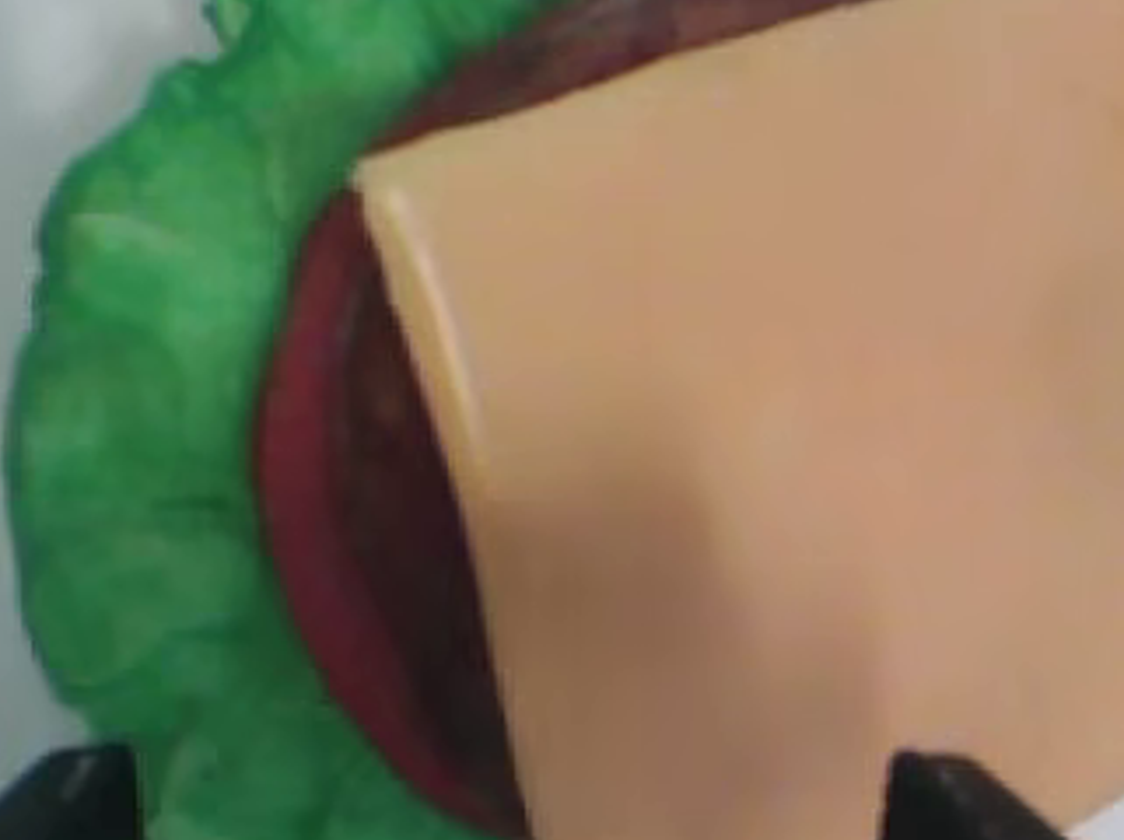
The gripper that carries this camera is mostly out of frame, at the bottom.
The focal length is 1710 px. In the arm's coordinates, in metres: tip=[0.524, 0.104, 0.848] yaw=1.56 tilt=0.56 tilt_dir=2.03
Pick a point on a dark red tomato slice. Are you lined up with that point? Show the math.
Dark red tomato slice: at (316, 467)
Where the gripper would land: (276, 667)
Gap right in the image ≈ 0.002 m
Gap up in the image ≈ 0.019 m
Image right, in the arm's axes = (cos(yaw), sin(yaw)) = (cos(1.56), sin(1.56)) = (0.011, 1.000)
Image up, in the arm's axes = (-sin(yaw), cos(yaw)) = (-1.000, 0.011)
Move = gap right × image right + gap up × image up = 0.002 × (0.011, 1.000) + 0.019 × (-1.000, 0.011) = (-0.019, 0.002) m
Goal = tip + move = (0.524, 0.104) + (-0.019, 0.002) = (0.505, 0.106) m
Distance to move = √((-0.019)² + 0.002²) = 0.019 m
Lined up (within 0.02 m)? 0.019 < 0.02, so yes
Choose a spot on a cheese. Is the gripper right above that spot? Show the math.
Cheese: at (814, 467)
Where the gripper would land: (276, 667)
Gap right in the image ≈ 0.041 m
Gap up in the image ≈ 0.019 m
Image right, in the arm's axes = (cos(yaw), sin(yaw)) = (cos(1.56), sin(1.56)) = (0.011, 1.000)
Image up, in the arm's axes = (-sin(yaw), cos(yaw)) = (-1.000, 0.011)
Move = gap right × image right + gap up × image up = 0.041 × (0.011, 1.000) + 0.019 × (-1.000, 0.011) = (-0.019, 0.041) m
Goal = tip + move = (0.524, 0.104) + (-0.019, 0.041) = (0.505, 0.145) m
Distance to move = √((-0.019)² + 0.041²) = 0.045 m
Lined up (within 0.02 m)? 0.045 ≥ 0.02, so no
